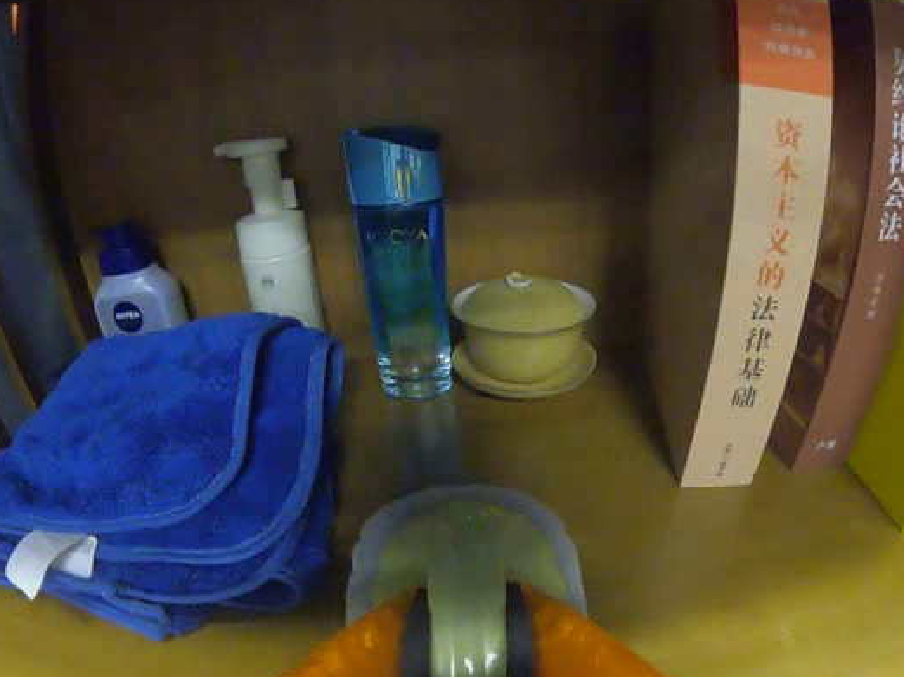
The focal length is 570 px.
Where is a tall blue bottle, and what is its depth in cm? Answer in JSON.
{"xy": [399, 260], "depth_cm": 31.3}
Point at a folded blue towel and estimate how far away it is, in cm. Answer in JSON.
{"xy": [168, 468], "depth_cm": 20.1}
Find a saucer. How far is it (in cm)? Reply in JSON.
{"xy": [525, 392], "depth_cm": 33.6}
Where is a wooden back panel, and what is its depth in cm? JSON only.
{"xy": [414, 38], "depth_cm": 29.3}
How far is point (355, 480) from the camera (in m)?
0.288
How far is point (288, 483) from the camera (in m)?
0.212
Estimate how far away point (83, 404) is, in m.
0.231
